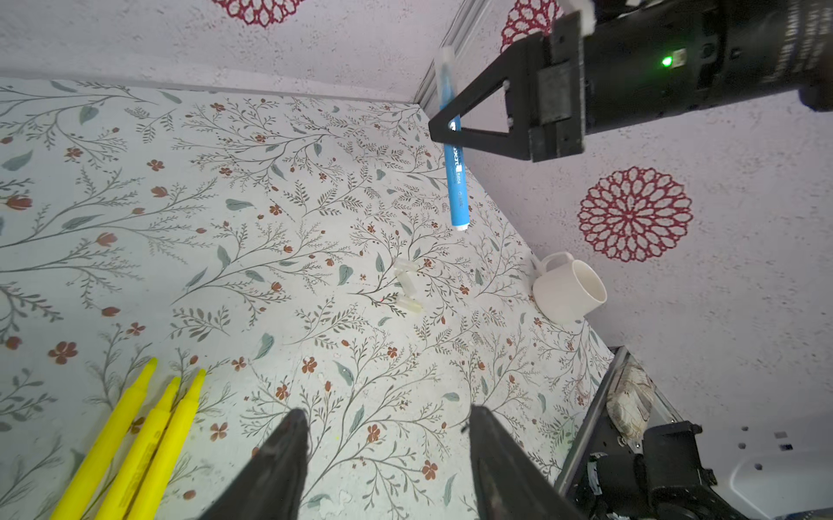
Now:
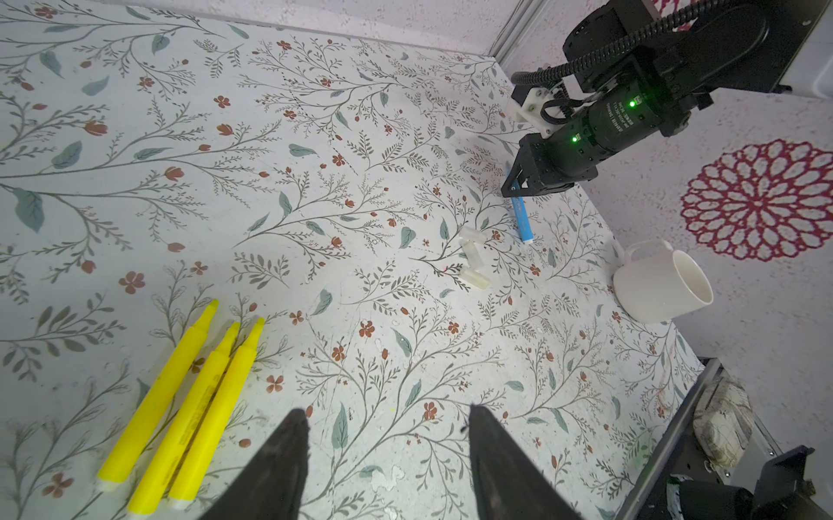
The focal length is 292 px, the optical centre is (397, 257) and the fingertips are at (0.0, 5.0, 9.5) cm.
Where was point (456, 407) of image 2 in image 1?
[398, 426]
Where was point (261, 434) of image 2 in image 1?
[205, 483]
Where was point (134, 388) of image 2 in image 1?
[67, 459]
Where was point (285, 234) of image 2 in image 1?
[225, 285]
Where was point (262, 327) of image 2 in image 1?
[204, 378]
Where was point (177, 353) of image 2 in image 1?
[114, 417]
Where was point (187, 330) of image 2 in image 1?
[125, 392]
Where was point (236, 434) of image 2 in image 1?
[180, 487]
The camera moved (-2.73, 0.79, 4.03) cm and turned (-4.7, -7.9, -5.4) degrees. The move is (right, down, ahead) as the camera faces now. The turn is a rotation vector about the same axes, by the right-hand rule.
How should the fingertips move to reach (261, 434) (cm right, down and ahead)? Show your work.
Same point in image 1: (205, 483)
Lens distortion: small, but non-square pixels can throw off triangulation
Depth ≈ 21.8 cm
Right of the camera ≈ -10.1 cm
Down from the camera ≈ 12.4 cm
Offset = (right, down, depth) - fingertips = (-10.1, 12.4, 21.8) - (0.0, 5.0, 9.5) = (-10.1, 7.4, 12.3) cm
Between the fingers? no
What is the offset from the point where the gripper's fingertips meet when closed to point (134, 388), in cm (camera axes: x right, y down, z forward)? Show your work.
Same point in image 1: (67, 459)
Lens distortion: small, but non-square pixels can throw off triangulation
Depth ≈ 20.2 cm
Right of the camera ≈ -18.2 cm
Down from the camera ≈ 8.6 cm
Offset = (right, down, depth) - fingertips = (-18.2, 8.6, 20.2) - (0.0, 5.0, 9.5) = (-18.2, 3.6, 10.7) cm
Between the fingers? no
